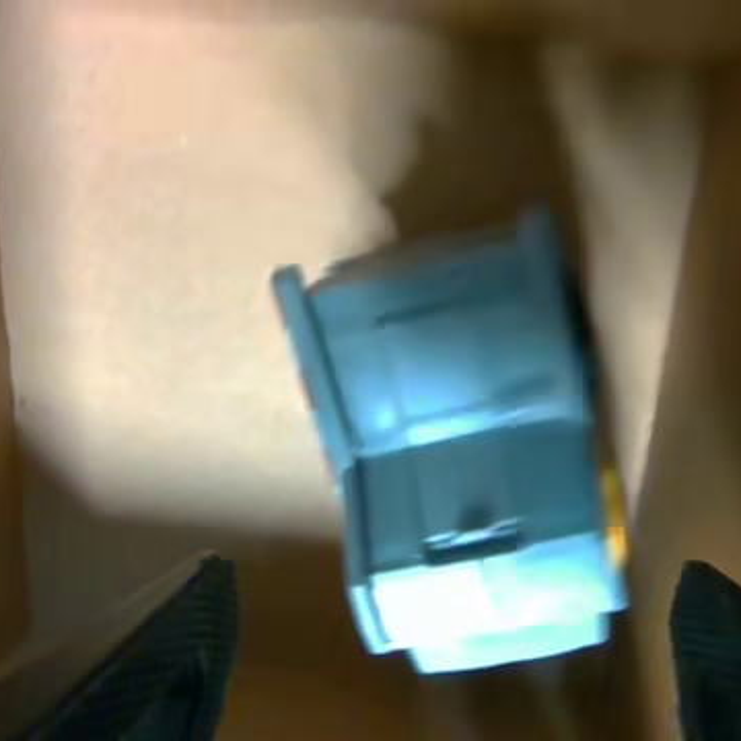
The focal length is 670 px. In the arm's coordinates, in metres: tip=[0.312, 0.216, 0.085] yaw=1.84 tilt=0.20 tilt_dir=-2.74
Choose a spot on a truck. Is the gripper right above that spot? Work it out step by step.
Truck: pixel (451, 445)
Going straight down, the gripper lands at: (447, 551)
Error right in the image: about 0.001 m
Error up in the image: about 0.015 m
Image right, in the arm's axes = (cos(yaw), sin(yaw)) = (cos(1.84), sin(1.84)) = (-0.266, 0.964)
Image up, in the arm's axes = (-sin(yaw), cos(yaw)) = (-0.964, -0.266)
Move = error right * image right + error up * image up = 0.001 * (-0.266, 0.964) + 0.015 * (-0.964, -0.266) = (-0.015, -0.003) m
Goal = tip + move = (0.312, 0.216) + (-0.015, -0.003) = (0.297, 0.213) m
Distance to move = sqrt((-0.015)^2 + (-0.003)^2) = 0.015 m
Lined up (within 0.02 m)? 0.015 < 0.02, so yes
